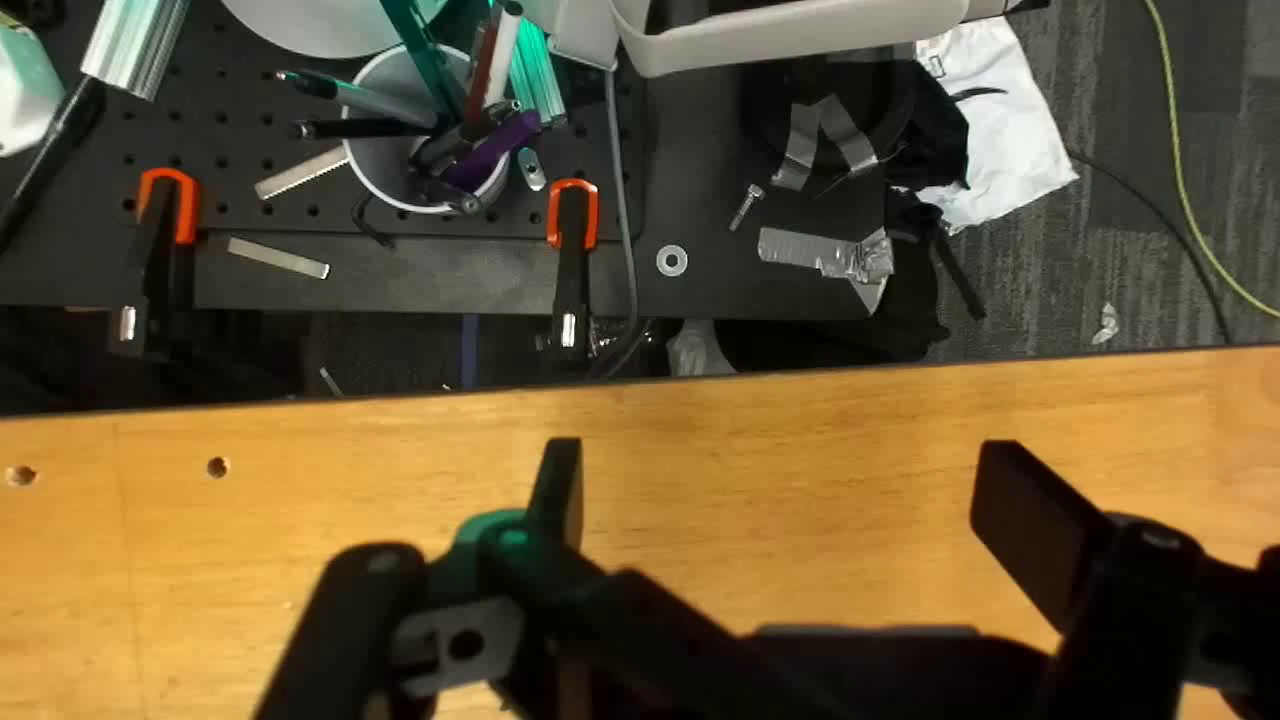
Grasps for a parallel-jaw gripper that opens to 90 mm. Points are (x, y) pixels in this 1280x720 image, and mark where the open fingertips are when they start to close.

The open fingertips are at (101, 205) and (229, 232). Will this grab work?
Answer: Yes

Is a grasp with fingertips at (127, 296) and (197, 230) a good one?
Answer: No

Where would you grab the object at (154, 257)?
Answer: [[115, 274], [203, 270]]

